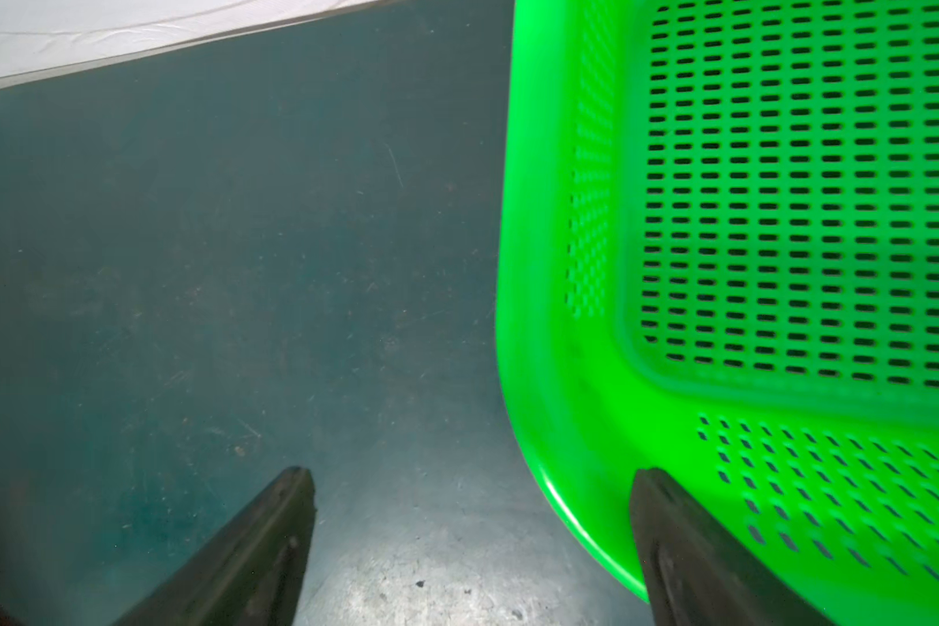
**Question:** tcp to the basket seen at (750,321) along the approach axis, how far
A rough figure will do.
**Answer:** Around 8 cm forward.

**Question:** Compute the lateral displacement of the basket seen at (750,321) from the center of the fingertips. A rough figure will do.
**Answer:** It's 13 cm right.

